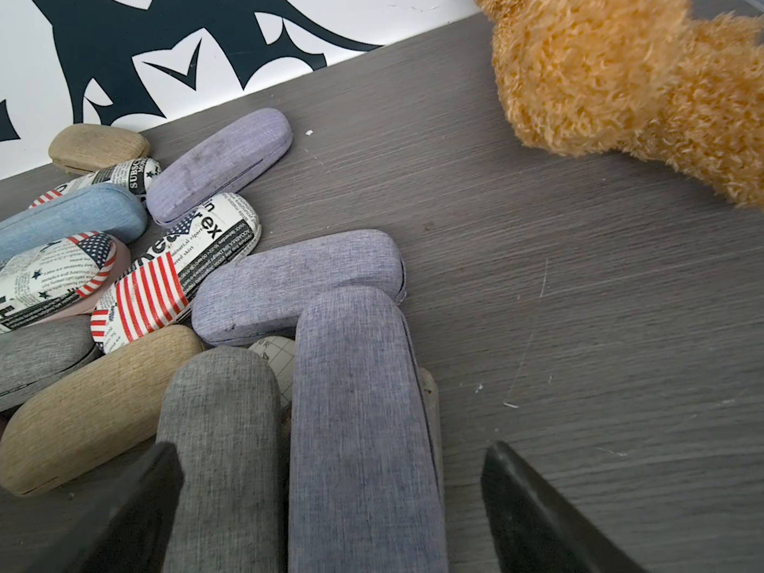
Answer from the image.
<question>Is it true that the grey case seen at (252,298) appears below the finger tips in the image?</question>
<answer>no</answer>
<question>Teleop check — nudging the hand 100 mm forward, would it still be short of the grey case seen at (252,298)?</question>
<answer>yes</answer>
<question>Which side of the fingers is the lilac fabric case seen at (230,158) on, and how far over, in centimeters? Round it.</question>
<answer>left: 10 cm</answer>
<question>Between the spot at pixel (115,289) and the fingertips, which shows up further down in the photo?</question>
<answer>the fingertips</answer>
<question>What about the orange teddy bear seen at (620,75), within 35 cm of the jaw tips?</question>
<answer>yes</answer>
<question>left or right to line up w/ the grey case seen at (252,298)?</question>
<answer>left</answer>
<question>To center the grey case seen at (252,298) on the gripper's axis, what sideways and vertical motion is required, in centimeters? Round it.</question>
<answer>left: 6 cm, down: 5 cm</answer>
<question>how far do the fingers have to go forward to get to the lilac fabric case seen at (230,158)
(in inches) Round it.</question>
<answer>11 in</answer>
